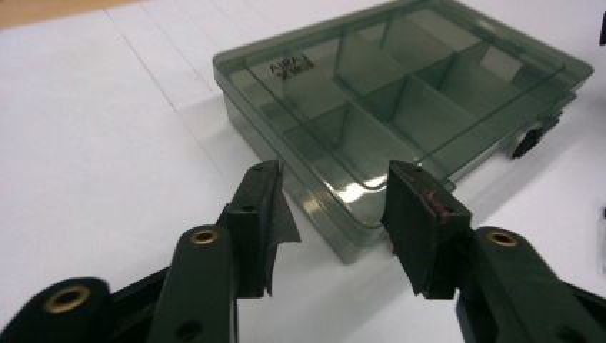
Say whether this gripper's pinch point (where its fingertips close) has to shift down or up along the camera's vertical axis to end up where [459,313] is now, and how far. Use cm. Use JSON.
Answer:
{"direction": "down", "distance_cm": 2.5}

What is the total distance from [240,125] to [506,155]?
18.3 cm

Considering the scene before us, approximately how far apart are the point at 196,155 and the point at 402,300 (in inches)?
5.59

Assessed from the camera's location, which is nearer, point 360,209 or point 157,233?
point 360,209

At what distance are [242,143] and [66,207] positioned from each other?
0.10m

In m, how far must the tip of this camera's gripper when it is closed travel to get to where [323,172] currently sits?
0.02

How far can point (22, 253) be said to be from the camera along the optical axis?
14.8 cm

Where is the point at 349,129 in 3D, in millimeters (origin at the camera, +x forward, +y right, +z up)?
(157, 23, 22)

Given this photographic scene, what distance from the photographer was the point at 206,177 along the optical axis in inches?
7.20

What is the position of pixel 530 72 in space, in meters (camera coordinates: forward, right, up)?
(0.211, 0.156, 0.069)

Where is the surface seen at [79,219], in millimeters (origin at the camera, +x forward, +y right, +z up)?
(160, -117, -25)

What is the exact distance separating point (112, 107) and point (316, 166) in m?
0.16

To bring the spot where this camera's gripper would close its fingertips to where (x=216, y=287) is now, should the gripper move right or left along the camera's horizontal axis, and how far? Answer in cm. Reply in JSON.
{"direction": "left", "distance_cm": 2.5}

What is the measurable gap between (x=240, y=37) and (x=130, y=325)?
261 millimetres

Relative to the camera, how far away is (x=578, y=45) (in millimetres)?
324

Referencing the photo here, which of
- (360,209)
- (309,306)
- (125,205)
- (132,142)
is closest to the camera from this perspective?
(360,209)

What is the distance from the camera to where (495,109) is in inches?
6.45

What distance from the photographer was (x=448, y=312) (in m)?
0.15

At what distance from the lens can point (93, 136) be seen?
194mm

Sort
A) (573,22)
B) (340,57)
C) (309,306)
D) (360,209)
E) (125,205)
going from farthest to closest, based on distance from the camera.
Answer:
(573,22) > (340,57) > (125,205) > (309,306) > (360,209)

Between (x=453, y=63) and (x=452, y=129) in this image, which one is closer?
(x=452, y=129)

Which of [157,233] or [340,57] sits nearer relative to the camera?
[157,233]

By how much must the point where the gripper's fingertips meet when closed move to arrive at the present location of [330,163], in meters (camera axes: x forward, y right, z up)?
(0.024, 0.002, 0.011)

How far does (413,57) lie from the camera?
0.23 m

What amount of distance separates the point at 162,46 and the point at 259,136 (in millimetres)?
150

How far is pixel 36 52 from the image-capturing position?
0.24 meters

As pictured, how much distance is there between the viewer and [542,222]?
0.18m
